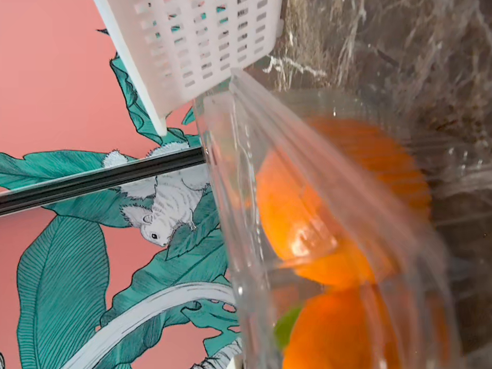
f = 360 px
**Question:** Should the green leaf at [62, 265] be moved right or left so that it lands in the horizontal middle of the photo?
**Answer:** Right

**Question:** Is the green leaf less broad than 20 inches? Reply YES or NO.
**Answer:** YES

